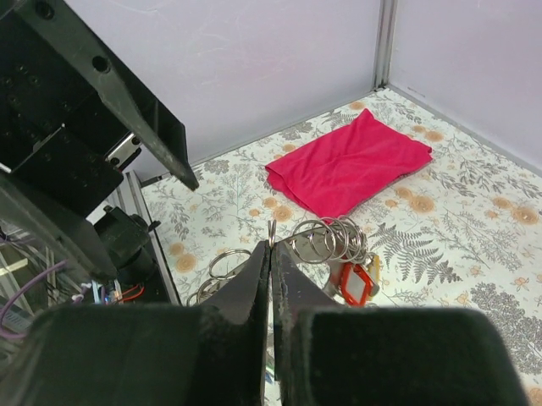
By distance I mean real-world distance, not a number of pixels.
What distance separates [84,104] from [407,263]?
19.87 inches

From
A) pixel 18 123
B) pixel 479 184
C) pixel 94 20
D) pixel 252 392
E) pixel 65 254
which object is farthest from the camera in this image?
pixel 479 184

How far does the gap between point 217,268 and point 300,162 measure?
285 millimetres

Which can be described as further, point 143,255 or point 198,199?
point 198,199

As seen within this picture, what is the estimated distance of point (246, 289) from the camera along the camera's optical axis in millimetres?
91

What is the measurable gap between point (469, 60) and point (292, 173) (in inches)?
17.76

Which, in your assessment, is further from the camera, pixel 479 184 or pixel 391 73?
pixel 391 73

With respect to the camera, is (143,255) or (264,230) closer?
(143,255)

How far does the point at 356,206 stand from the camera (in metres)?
0.620

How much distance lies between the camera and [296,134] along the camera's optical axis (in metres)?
0.814

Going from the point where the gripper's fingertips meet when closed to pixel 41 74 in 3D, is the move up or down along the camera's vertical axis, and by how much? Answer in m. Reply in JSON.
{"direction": "up", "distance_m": 0.090}

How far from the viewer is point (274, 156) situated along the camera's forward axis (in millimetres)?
768

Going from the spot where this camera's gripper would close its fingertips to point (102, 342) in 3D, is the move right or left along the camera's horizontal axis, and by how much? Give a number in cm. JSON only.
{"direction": "left", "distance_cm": 1.6}

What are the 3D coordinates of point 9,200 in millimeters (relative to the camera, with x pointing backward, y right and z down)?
(-159, -128, -3)

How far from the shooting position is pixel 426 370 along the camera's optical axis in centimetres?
3.0

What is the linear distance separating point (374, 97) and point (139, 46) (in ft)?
1.922

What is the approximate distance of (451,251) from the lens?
0.548 m

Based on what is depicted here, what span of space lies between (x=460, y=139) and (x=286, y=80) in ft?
1.410

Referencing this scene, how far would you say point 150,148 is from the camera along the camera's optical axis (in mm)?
165

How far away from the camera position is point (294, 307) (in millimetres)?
77

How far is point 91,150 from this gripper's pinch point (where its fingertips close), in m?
0.137

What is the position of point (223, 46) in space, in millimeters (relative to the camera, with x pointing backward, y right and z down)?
(-708, -107, -346)

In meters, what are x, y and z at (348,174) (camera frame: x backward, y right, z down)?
(-0.671, 0.151, -0.065)

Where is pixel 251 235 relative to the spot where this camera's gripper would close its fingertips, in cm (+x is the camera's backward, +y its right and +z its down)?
(-47.1, -4.2, 3.5)

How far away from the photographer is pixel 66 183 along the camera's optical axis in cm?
20.5

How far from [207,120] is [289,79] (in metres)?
0.229

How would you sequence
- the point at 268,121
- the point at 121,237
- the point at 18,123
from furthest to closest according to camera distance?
the point at 268,121 > the point at 121,237 > the point at 18,123
